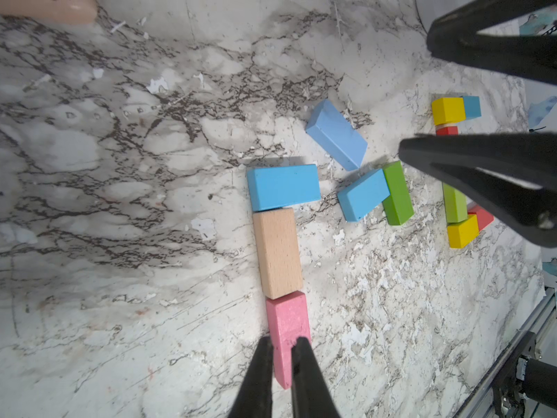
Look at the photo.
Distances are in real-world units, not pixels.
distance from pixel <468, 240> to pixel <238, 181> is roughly 34 centimeters
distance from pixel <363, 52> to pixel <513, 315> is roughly 54 centimeters
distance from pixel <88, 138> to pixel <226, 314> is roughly 13 centimeters
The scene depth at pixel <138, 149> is 15 centimeters.
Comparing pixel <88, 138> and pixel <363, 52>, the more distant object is pixel <363, 52>.
